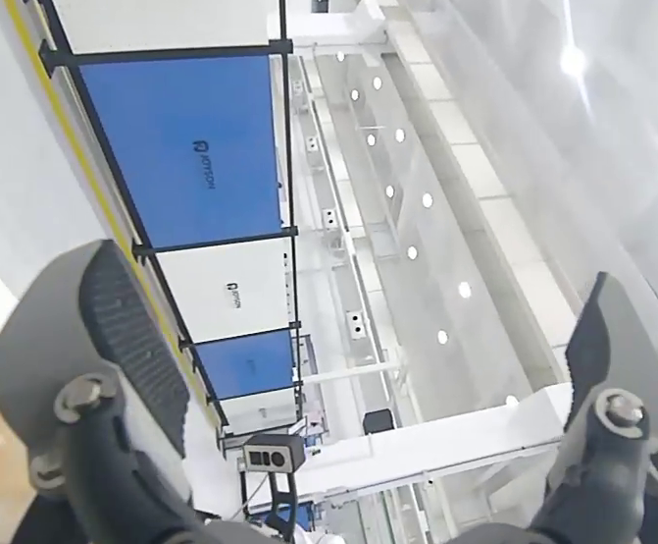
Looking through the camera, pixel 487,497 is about 664.5 cm away.
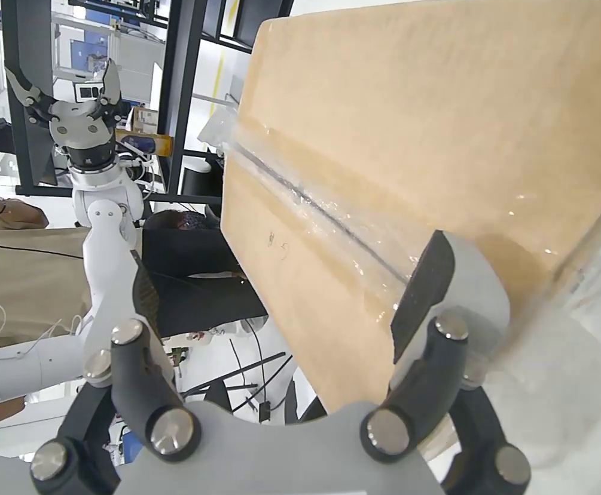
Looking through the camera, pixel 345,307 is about 17.5 cm away.
